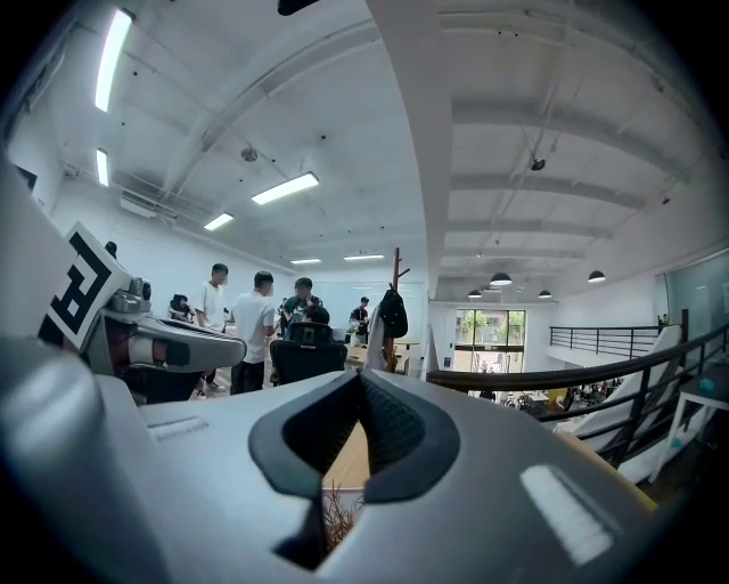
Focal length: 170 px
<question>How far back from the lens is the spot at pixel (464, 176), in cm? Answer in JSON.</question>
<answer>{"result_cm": 232.1}</answer>
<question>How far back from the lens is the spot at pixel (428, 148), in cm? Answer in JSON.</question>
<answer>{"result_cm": 72.8}</answer>
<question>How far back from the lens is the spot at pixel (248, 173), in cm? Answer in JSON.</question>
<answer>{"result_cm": 243.6}</answer>
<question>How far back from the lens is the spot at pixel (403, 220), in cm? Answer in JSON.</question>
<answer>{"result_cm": 389.0}</answer>
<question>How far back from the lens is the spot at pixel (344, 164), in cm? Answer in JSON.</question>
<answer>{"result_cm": 237.6}</answer>
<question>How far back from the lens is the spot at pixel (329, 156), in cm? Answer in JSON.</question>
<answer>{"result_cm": 221.5}</answer>
